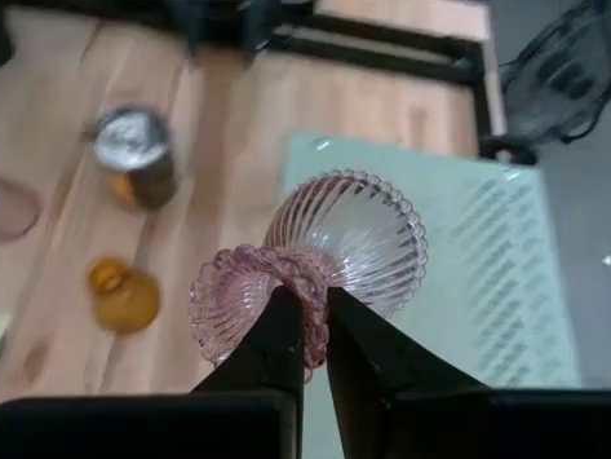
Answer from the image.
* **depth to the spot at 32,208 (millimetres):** 427
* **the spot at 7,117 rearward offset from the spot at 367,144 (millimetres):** 110
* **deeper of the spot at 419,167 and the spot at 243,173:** spot at 243,173
